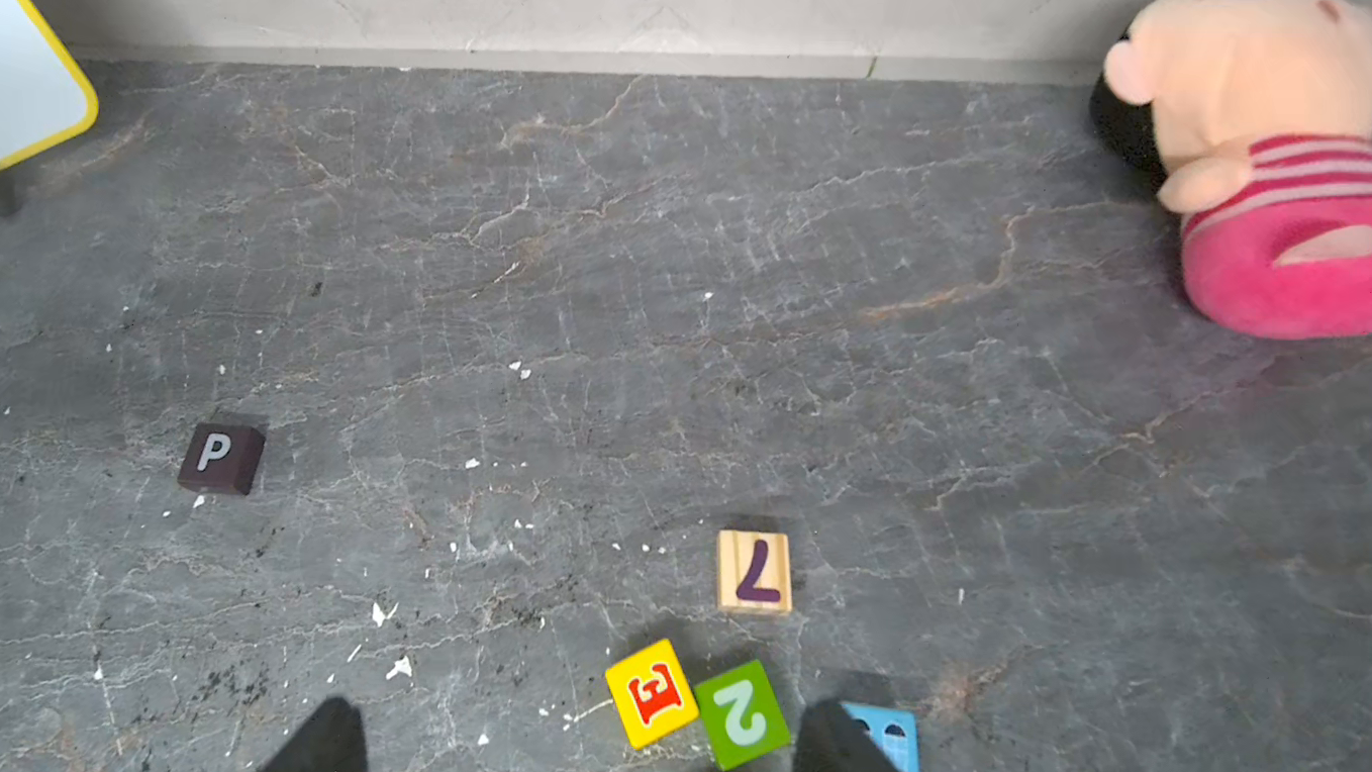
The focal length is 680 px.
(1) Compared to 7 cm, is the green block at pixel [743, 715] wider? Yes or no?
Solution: No
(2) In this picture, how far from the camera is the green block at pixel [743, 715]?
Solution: 10.5 in
